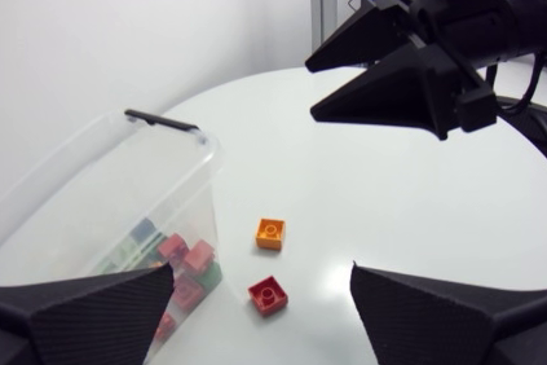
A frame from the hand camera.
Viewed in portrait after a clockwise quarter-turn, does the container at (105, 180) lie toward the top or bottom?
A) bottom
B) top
B) top
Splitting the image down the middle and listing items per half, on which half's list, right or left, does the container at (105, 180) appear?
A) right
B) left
B) left
